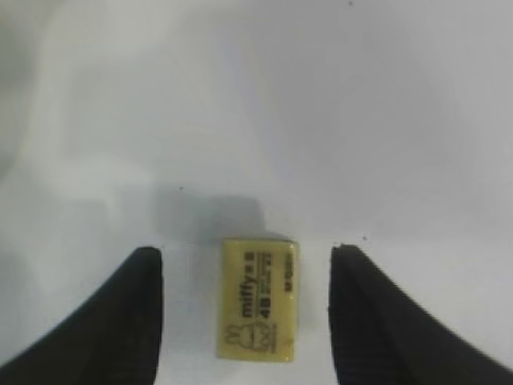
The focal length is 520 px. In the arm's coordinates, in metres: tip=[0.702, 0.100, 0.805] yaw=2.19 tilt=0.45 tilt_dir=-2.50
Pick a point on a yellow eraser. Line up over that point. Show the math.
Yellow eraser: at (260, 312)
Where the gripper would land: (247, 268)
Offset right in the picture ~ 0.003 m
Offset up in the picture ~ -0.012 m
Picture right, in the arm's axes = (cos(yaw), sin(yaw)) = (cos(2.19), sin(2.19)) = (-0.580, 0.814)
Picture up, in the arm's axes = (-sin(yaw), cos(yaw)) = (-0.814, -0.580)
Move = offset right * picture right + offset up * picture up = 0.003 * (-0.580, 0.814) + (-0.012) * (-0.814, -0.580) = (0.008, 0.009) m
Goal = tip + move = (0.702, 0.100) + (0.008, 0.009) = (0.710, 0.109) m
Length of the move = sqrt(0.008**2 + 0.009**2) = 0.012 m
Lined up before moving (within 0.02 m)? 0.012 < 0.02, so yes
